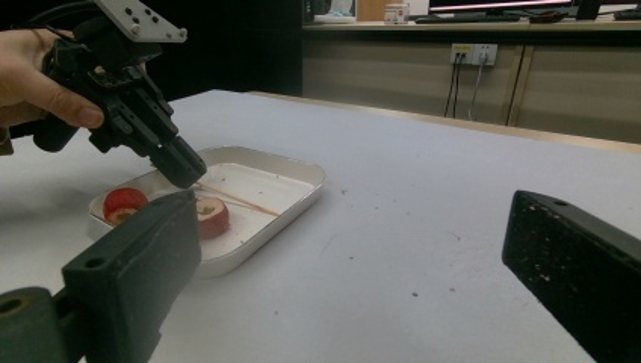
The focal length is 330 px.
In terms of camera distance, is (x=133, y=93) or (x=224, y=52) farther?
(x=224, y=52)

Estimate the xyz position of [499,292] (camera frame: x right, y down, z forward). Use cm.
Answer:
(10.1, 6.3, 18.4)

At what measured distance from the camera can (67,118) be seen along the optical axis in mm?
231

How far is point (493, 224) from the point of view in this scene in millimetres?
241

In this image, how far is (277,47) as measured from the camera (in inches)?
52.51

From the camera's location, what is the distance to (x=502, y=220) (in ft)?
0.80

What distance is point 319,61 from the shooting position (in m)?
1.69

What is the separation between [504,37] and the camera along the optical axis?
1238mm

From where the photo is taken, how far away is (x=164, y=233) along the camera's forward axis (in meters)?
0.07

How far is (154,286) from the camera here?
6.7 centimetres

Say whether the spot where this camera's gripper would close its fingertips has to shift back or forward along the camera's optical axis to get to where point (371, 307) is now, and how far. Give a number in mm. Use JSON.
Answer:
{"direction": "forward", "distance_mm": 66}

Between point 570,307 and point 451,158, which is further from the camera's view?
point 451,158

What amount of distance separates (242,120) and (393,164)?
0.26 meters

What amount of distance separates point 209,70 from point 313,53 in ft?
2.37

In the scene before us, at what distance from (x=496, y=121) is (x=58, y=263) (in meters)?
1.49

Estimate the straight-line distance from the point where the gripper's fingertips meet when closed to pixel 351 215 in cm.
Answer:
14.9

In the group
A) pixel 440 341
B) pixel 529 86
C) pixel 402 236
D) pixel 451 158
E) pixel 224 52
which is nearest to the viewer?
pixel 440 341

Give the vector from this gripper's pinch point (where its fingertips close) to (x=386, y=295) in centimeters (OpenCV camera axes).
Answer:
(2.9, 5.8, 7.4)

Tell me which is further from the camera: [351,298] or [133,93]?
[133,93]

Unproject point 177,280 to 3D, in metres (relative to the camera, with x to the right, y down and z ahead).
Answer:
(-0.033, 0.023, 0.077)

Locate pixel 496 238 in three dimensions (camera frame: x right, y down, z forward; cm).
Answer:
(12.2, 4.0, 22.7)

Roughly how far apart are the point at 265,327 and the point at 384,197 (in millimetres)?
151

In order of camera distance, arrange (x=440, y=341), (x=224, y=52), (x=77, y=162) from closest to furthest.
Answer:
(x=440, y=341) → (x=77, y=162) → (x=224, y=52)

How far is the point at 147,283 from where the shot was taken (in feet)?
0.21

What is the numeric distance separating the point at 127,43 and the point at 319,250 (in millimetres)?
197

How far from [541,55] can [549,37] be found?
2.45 inches

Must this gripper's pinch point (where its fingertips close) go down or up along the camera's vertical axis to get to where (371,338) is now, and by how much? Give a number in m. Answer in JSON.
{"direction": "down", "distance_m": 0.071}
